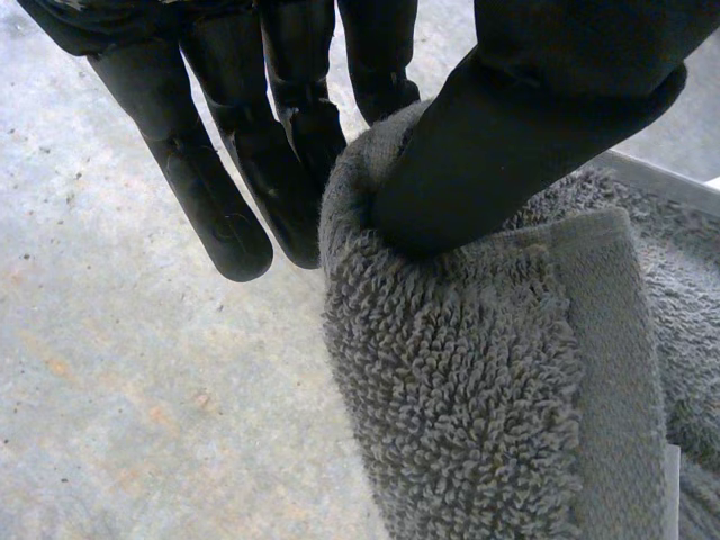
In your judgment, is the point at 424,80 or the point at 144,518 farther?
the point at 424,80

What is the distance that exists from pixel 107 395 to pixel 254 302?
247 mm

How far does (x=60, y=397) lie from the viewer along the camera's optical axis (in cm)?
61.8

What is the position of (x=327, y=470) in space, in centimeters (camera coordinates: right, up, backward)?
(-5.1, -30.5, -68.0)

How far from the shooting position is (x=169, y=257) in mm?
688

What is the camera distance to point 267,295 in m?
0.71

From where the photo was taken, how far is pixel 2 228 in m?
0.64

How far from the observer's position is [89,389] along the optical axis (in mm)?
629

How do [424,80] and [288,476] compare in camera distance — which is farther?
[424,80]

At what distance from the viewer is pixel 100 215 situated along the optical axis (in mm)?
674

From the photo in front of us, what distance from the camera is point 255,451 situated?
663 millimetres

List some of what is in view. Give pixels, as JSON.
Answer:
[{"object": "towel", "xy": [484, 384]}]

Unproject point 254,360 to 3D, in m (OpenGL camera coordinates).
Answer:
(-0.166, -0.136, -0.689)

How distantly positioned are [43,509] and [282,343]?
38.4 centimetres

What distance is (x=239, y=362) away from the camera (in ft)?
2.24

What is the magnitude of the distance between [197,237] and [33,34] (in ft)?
1.37

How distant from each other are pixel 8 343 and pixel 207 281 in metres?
0.28
